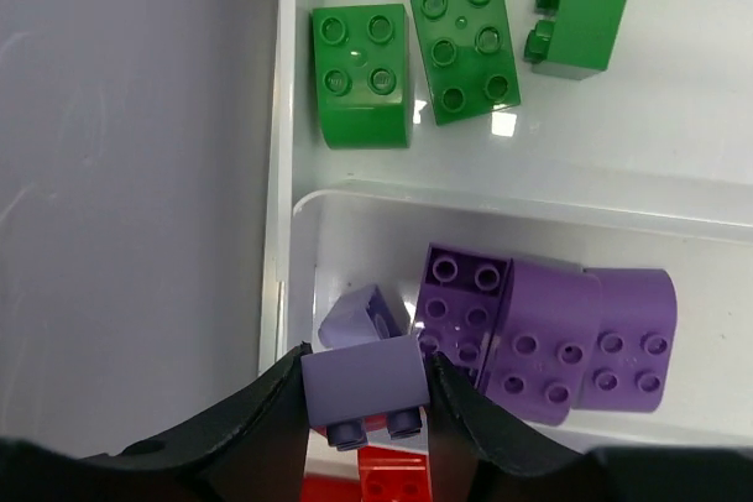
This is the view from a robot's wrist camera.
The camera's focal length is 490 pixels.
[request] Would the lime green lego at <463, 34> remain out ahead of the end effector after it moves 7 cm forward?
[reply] yep
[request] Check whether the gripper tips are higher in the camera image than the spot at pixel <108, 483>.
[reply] yep
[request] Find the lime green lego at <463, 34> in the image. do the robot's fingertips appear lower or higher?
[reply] lower
